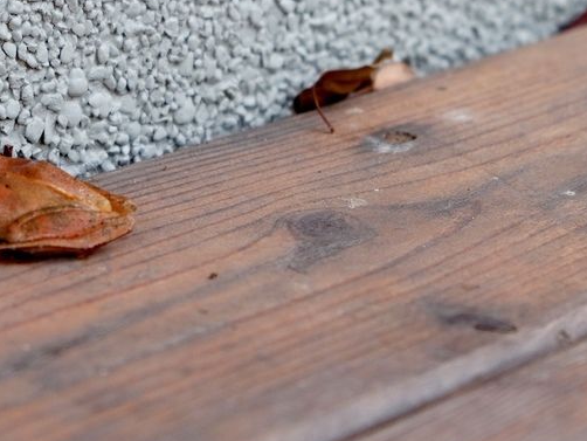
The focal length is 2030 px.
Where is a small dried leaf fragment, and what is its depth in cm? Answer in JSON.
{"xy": [352, 83], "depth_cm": 45.4}
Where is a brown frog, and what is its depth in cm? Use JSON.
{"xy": [11, 200], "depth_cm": 38.1}
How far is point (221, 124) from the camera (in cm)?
44.2
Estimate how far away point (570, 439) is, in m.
0.319
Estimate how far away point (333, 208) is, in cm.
39.6
